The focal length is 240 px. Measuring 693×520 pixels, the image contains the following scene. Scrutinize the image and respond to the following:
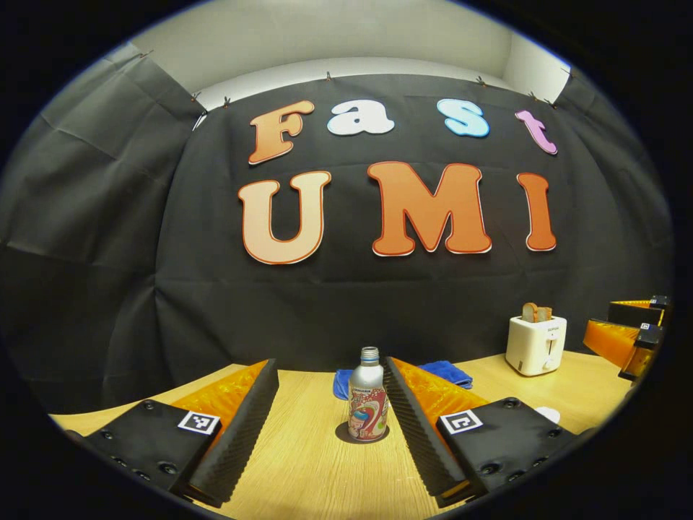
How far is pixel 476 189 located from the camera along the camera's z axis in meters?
0.61

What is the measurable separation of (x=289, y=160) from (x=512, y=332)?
3.138ft

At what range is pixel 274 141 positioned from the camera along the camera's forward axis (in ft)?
2.44

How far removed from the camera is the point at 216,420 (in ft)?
0.20

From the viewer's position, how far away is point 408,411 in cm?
8.9

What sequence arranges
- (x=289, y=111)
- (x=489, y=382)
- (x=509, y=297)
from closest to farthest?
1. (x=489, y=382)
2. (x=509, y=297)
3. (x=289, y=111)

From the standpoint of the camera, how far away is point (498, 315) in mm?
578

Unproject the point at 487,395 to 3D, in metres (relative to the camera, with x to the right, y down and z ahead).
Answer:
(0.326, 0.337, 0.359)

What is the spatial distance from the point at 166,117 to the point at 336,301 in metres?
1.19

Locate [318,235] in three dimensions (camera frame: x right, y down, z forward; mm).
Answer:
(-79, -81, 652)

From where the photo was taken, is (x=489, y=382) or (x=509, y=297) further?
(x=509, y=297)

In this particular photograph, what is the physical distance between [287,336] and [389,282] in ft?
1.15

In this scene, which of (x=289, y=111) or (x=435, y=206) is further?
(x=289, y=111)

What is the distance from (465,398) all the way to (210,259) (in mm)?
801

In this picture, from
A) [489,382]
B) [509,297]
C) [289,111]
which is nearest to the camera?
[489,382]

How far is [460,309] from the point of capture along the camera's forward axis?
1.978 feet

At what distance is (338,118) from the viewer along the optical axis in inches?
28.41

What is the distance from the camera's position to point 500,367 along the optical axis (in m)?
0.50

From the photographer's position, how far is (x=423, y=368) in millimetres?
569

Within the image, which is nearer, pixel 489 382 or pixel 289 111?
pixel 489 382

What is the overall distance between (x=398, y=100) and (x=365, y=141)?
32.0 cm

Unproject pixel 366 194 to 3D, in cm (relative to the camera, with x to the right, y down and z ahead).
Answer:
(6.0, -21.7, 65.3)

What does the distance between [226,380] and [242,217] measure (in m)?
0.70
